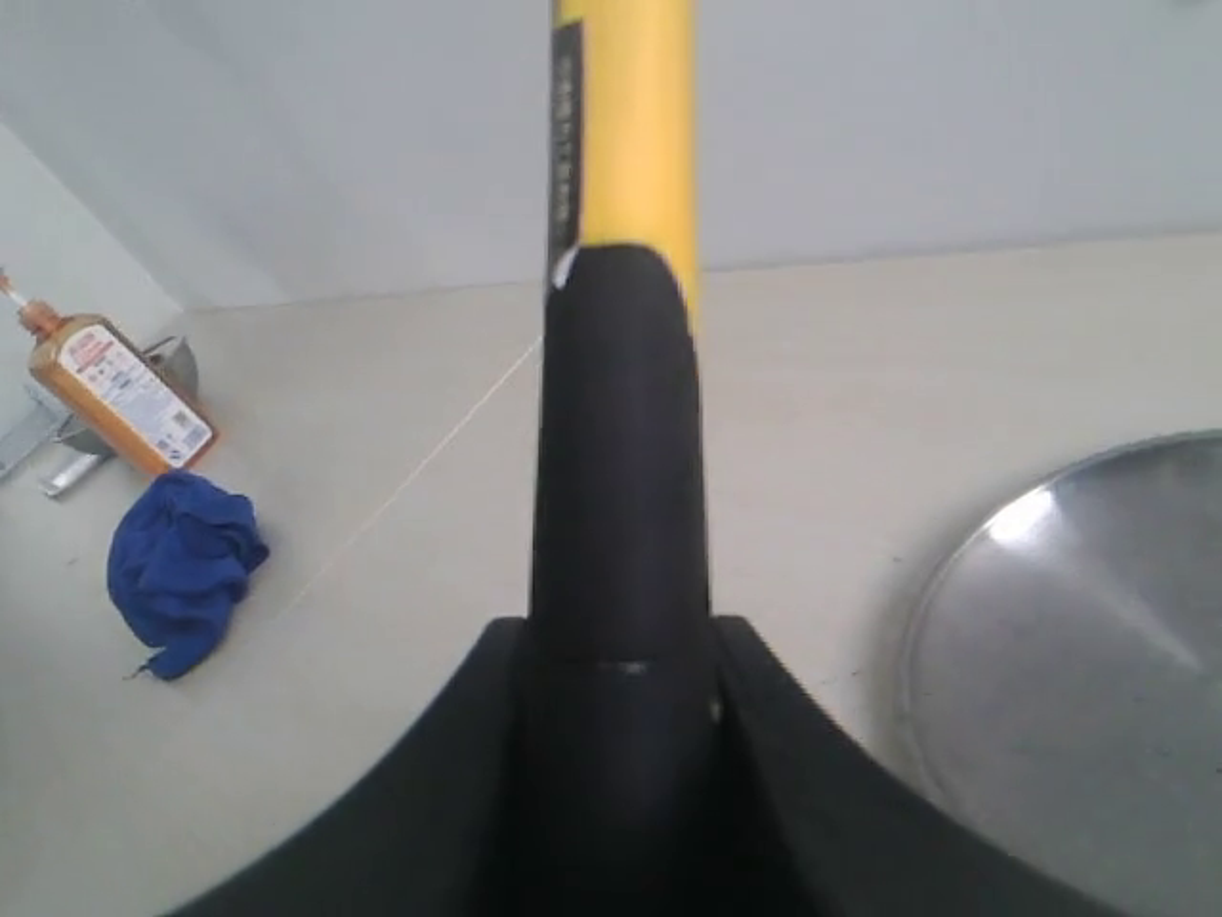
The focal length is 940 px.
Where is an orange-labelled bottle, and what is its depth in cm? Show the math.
Location: (117, 390)
Edges: (65, 402), (126, 337)
Size in the image = √((126 - 65)² + (402 - 337)²) = 89 px
Physical size ≈ 9.7 cm
Depth = focal length × physical size / size in the image = 940 × 9.7 / 89 = 102.4 cm
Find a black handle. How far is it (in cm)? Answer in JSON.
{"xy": [623, 476], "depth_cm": 9.5}
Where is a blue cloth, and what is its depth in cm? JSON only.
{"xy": [182, 554], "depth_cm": 77.1}
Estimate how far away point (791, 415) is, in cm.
56.3
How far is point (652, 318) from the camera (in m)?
0.101
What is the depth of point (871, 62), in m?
0.547
